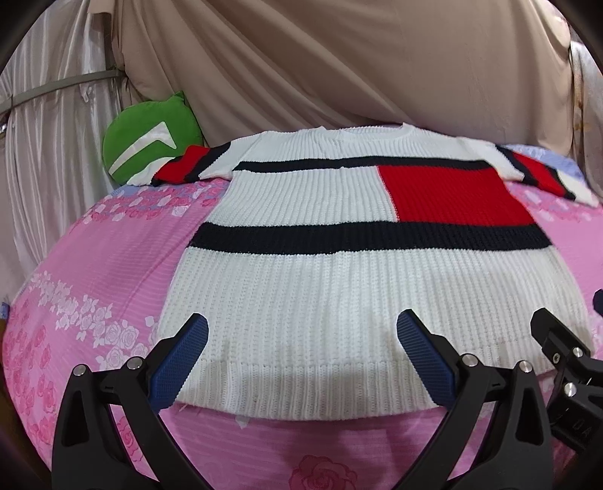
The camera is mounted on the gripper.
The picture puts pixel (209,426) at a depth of 10.7 centimetres.
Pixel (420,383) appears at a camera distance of 10.3 centimetres.
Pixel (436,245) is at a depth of 18.0 centimetres.
